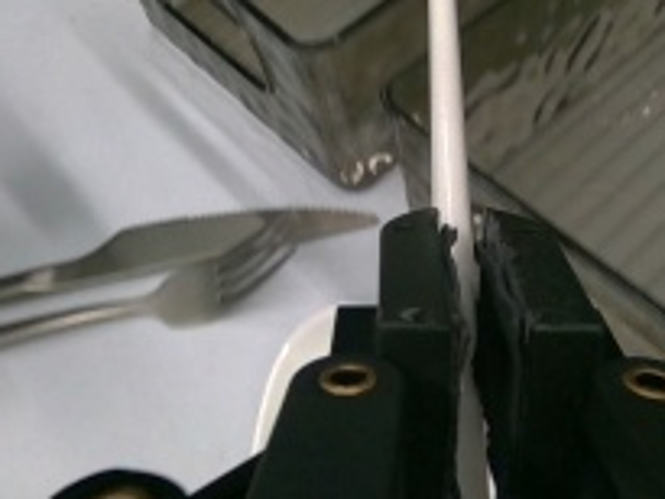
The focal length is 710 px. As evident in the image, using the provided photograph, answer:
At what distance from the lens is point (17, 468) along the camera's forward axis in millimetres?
236

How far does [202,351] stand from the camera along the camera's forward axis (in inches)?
9.58

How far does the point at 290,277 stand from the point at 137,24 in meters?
0.166

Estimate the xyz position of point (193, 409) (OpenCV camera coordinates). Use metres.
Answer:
(-0.044, 0.051, 0.233)

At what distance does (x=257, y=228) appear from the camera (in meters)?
0.261

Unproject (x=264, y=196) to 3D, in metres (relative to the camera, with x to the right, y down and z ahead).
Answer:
(-0.025, -0.021, 0.272)

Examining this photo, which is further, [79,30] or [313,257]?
[79,30]

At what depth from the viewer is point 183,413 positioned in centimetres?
23.3

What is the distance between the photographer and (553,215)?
0.242 m

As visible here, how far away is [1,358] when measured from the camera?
25.8 centimetres

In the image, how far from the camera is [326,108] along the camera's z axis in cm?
22.4

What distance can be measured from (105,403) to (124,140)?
0.374ft

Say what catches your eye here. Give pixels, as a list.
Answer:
- chopstick [439, 21]

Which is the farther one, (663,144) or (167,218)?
(167,218)

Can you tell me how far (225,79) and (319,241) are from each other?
8.5cm

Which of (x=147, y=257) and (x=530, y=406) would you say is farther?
(x=147, y=257)

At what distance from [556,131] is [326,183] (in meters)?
0.090

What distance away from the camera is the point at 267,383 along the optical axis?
0.220m
